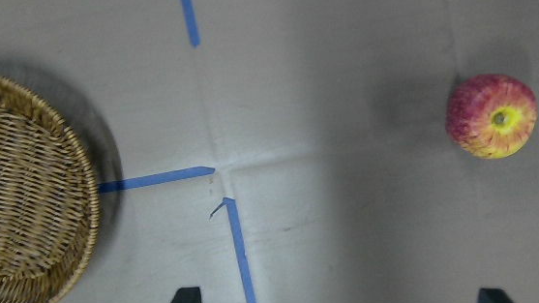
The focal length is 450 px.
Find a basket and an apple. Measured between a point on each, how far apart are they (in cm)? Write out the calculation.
Basket: pixel (40, 196), depth ≈ 44.6 cm
Apple: pixel (491, 106), depth ≈ 35.0 cm
Gap in the image plane ≈ 41.2 cm
Depth gap = 44.6 − 35.0 = 9.6 cm
Straight-line distance = √(gap in the image plane² + depth gap²) = √(41.2² + 9.6²) = 42.3 cm
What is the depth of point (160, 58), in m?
0.423
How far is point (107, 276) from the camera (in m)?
0.461
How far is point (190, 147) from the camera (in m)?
0.435
